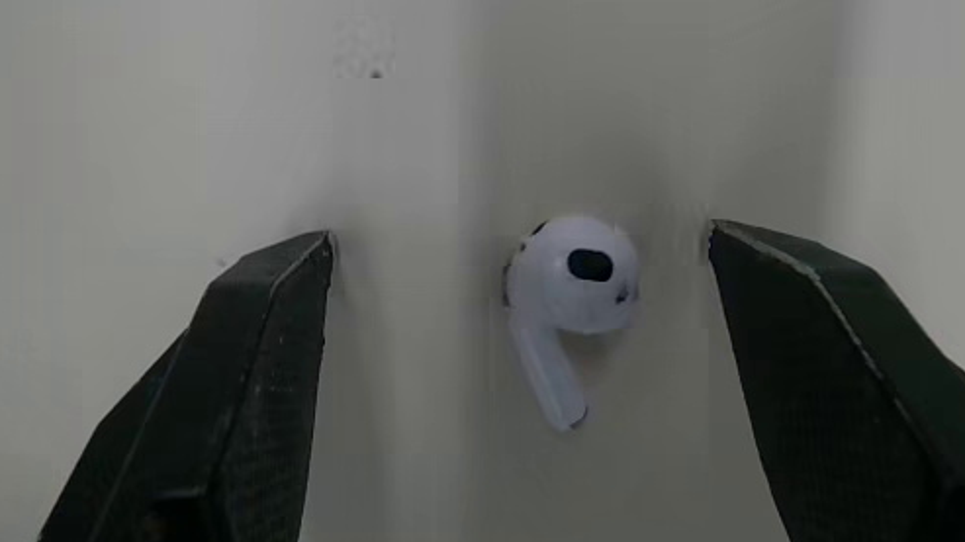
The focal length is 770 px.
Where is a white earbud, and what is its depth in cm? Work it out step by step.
Position in the image: (572, 274)
Endpoints: (529, 378), (602, 222)
Span in pixels = √((602 − 529)² + (378 − 222)²) = 172 px
Actual span ≈ 2.3 cm
Distance = focal length × actual span / span in pixels = 770 × 2.3 / 172 = 10.3 cm
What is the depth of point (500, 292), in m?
0.105
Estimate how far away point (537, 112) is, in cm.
10.1
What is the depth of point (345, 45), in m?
0.098
